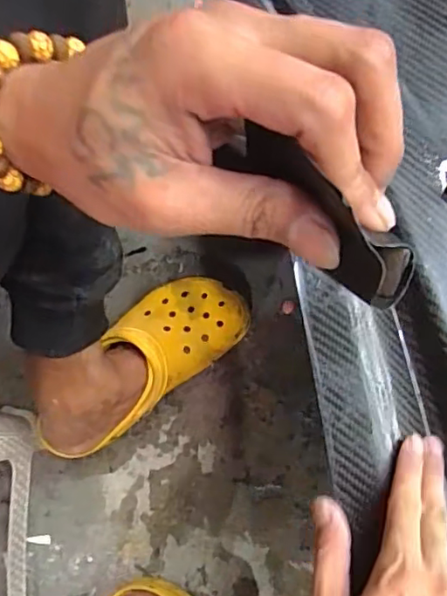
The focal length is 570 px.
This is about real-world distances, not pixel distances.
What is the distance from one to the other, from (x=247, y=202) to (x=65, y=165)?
0.213ft

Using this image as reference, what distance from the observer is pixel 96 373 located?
56.1 cm

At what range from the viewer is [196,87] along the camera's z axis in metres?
0.178

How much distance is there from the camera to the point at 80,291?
472 millimetres

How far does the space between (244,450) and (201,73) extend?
0.535 meters

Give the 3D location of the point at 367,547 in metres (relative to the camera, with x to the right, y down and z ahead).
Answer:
(0.088, 0.152, 0.322)

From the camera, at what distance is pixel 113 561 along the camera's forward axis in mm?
639

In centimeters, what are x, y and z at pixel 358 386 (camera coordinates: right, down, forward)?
(8.8, 5.8, 34.8)

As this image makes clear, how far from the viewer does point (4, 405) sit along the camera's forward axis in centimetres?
69.8

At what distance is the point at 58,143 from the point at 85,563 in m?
0.565

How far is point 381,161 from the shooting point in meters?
0.190

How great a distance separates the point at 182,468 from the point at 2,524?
20.8 centimetres

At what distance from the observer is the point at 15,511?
62.9cm

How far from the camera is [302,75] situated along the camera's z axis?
169 millimetres

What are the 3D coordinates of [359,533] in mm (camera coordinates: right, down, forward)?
(84, 145, 326)

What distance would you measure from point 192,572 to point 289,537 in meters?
0.113

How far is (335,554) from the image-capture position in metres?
0.297
